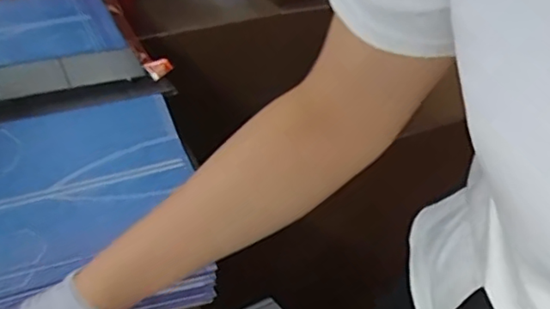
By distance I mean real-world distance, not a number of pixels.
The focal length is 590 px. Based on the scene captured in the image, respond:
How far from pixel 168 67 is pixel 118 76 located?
0.245 ft

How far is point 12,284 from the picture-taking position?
19.35 inches

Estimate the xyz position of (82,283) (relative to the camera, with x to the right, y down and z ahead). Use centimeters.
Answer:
(-13.9, 9.3, 41.0)

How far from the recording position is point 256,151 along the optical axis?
407mm

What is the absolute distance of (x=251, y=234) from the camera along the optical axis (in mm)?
434

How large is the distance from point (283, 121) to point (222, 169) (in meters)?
0.055

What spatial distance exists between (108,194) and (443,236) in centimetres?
33.9

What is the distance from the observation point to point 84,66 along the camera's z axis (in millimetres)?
775

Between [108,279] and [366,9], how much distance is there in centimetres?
25.3

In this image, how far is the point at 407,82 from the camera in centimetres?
38.6

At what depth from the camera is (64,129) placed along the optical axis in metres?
0.638

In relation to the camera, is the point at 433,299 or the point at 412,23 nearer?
the point at 412,23

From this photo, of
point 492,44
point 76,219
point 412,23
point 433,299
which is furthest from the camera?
point 76,219

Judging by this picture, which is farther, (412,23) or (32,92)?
(32,92)

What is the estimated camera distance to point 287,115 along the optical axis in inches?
15.89

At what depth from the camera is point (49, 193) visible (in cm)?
59.5

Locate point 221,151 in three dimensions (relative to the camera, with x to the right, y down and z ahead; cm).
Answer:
(-3.9, -0.2, 42.2)

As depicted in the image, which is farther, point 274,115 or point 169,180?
point 169,180

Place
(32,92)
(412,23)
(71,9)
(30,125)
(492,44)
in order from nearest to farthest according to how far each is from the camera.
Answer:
1. (492,44)
2. (412,23)
3. (30,125)
4. (32,92)
5. (71,9)

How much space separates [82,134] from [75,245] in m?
0.152

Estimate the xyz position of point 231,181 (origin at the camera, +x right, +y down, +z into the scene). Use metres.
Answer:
(-0.031, 0.019, 0.411)

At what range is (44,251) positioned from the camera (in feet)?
1.751

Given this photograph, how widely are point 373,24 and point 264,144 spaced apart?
12.4 centimetres
